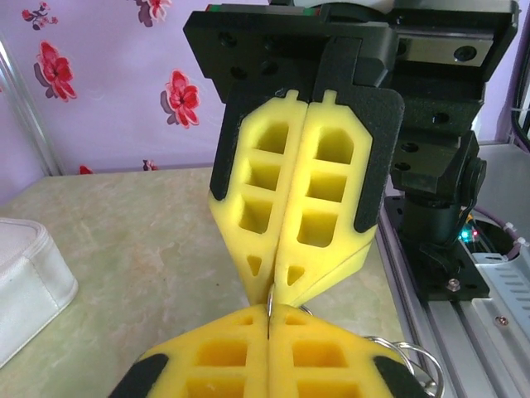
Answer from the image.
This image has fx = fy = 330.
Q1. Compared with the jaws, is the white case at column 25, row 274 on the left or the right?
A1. left

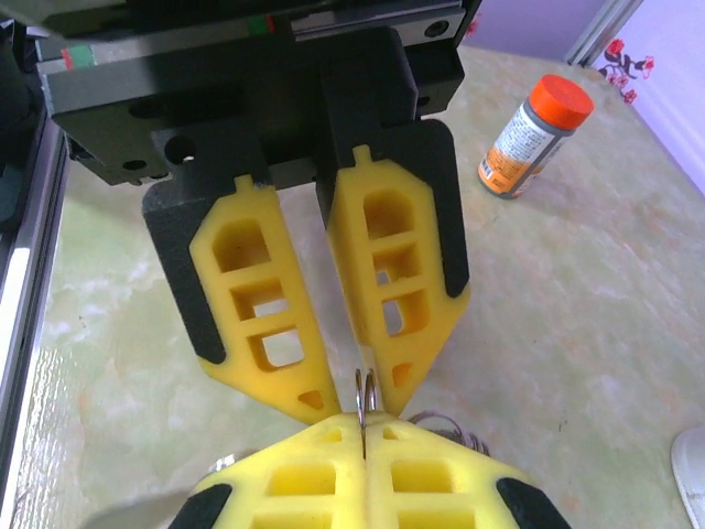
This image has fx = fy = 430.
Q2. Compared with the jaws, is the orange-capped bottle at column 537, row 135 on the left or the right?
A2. right

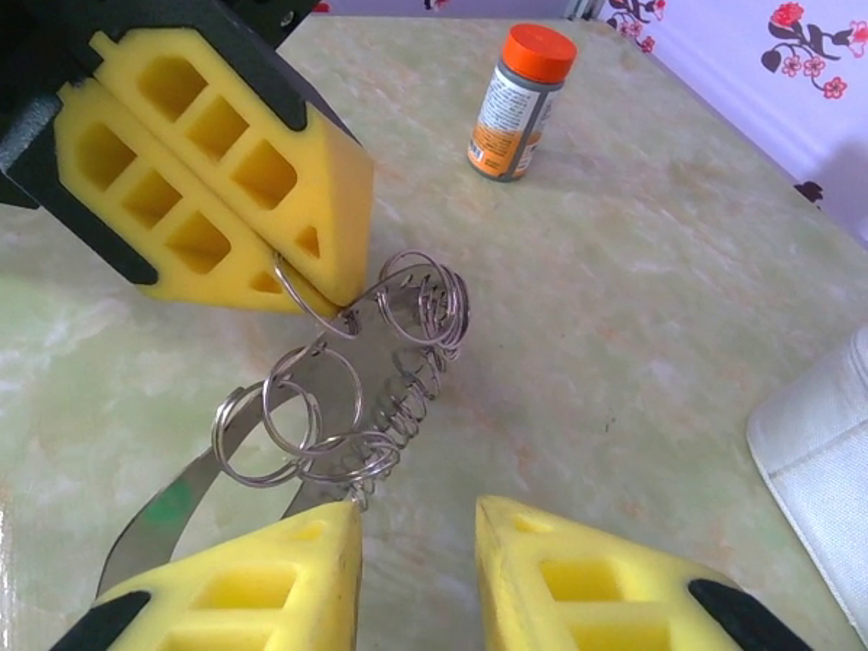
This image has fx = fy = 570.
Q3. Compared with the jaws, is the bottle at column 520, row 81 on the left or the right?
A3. right

